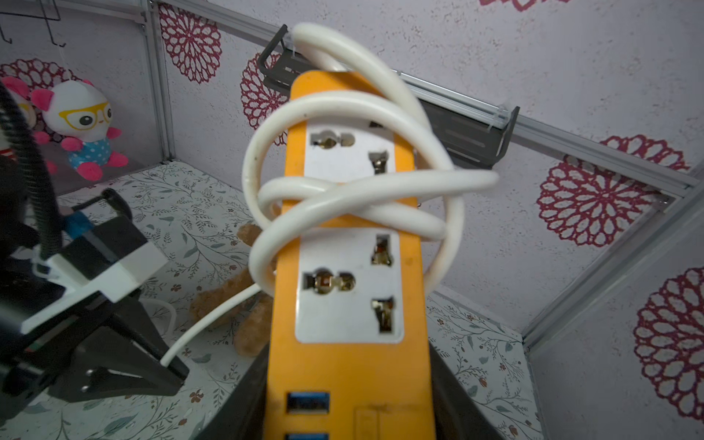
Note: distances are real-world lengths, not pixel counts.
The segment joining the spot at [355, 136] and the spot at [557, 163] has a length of 56.3 centimeters.
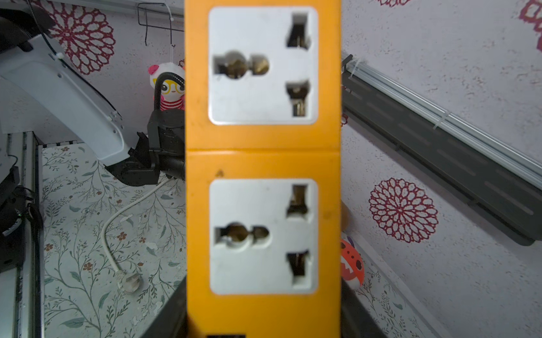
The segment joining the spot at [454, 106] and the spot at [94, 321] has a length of 82.1 centimeters.
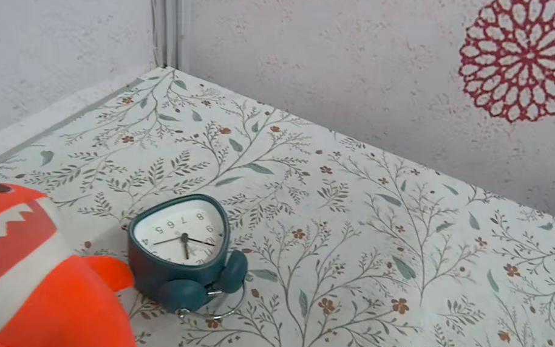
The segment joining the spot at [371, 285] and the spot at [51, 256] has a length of 27.5 centimeters.
